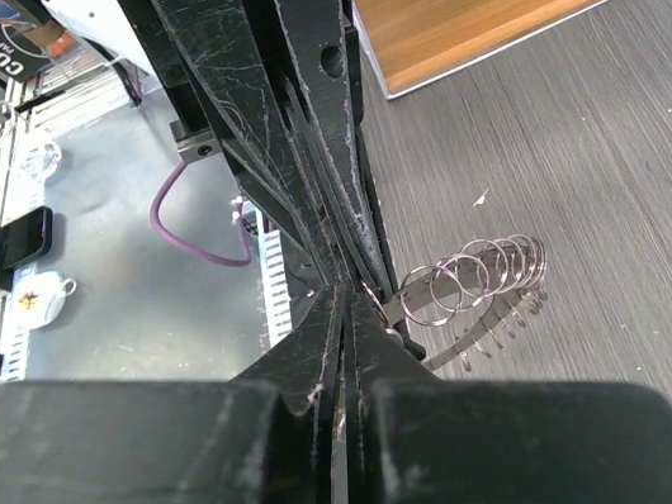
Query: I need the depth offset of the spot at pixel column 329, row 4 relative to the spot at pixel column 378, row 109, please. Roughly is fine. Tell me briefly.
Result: Roughly -425 millimeters.
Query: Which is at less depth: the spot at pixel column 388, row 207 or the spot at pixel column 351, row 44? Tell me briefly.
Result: The spot at pixel column 351, row 44 is closer.
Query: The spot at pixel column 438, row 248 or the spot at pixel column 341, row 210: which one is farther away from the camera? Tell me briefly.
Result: That's the spot at pixel column 438, row 248.
